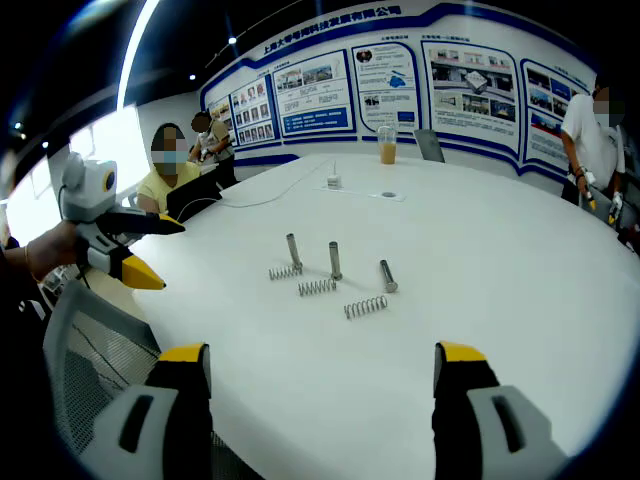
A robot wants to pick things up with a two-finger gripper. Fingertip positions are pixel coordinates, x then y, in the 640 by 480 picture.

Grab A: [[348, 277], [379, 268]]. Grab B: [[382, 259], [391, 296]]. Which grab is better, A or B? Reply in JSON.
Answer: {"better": "B", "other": "misses"}

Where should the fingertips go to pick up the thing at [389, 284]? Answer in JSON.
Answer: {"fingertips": [[375, 278], [397, 274]]}

